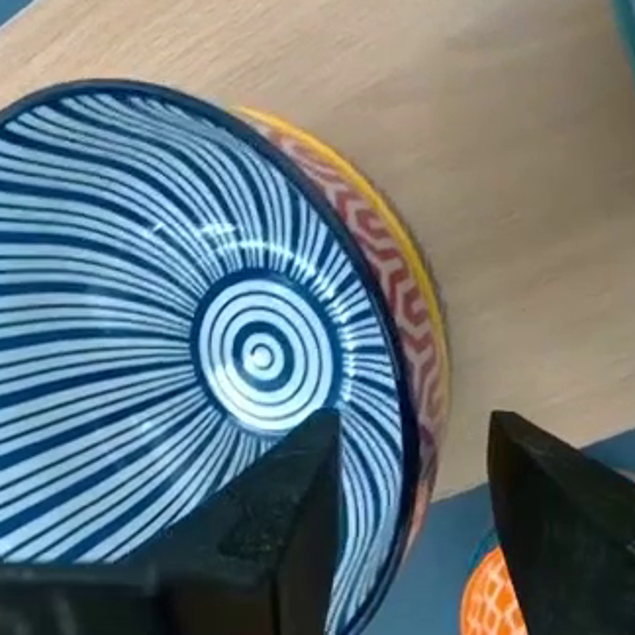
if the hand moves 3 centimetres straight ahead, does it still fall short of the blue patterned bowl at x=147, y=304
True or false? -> True.
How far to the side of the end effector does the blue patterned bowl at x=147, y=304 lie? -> 66 millimetres to the left.
